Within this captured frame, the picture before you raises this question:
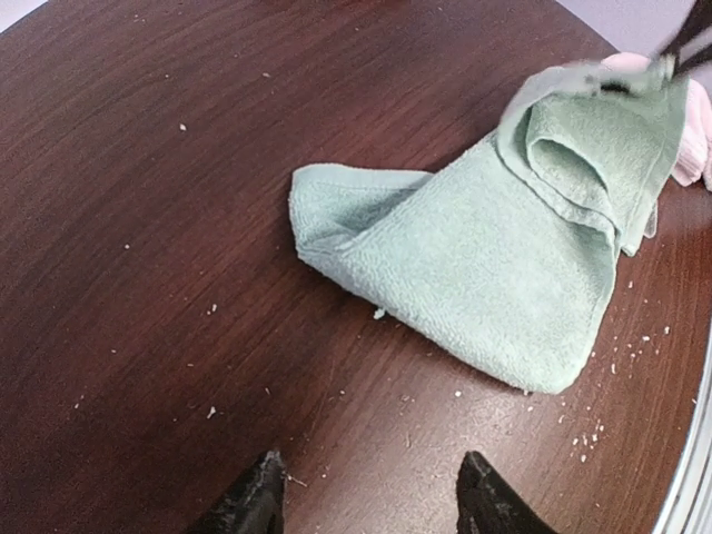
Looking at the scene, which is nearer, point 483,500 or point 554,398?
point 483,500

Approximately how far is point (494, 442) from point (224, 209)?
0.183 meters

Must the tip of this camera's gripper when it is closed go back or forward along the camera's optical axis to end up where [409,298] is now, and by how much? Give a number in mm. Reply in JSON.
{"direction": "forward", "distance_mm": 54}

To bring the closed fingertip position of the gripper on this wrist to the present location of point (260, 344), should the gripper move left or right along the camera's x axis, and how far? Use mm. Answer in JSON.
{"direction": "left", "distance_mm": 49}

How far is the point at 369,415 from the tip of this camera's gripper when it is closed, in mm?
72

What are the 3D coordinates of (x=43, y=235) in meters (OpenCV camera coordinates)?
(-0.178, -0.024, 0.153)

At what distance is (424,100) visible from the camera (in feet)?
0.779

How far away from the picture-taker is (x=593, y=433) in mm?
184

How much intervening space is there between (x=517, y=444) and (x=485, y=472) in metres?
0.116

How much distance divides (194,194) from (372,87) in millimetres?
137

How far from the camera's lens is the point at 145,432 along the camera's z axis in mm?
139

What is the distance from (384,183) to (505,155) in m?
0.091

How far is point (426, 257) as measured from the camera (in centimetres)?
16.0

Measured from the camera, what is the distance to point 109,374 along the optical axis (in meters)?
0.143

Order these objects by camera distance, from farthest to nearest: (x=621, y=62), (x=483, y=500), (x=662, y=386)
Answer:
(x=621, y=62), (x=662, y=386), (x=483, y=500)

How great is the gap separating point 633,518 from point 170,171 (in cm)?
36.2

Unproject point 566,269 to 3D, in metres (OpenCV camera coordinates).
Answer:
(0.129, -0.006, 0.217)

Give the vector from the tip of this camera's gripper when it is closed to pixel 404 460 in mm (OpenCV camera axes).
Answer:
(17, 32, 67)

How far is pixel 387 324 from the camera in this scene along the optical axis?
18.1cm

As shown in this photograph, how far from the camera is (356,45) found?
245 millimetres

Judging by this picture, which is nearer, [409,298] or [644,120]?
[409,298]

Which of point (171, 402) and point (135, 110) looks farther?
point (135, 110)

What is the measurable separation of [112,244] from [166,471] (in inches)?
4.50

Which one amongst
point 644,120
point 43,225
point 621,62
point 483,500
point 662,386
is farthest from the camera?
point 621,62

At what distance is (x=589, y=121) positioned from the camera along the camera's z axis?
8.03 inches

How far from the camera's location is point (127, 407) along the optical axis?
14.0 centimetres

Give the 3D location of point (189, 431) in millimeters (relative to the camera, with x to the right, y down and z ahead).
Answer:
(-78, 68, 144)
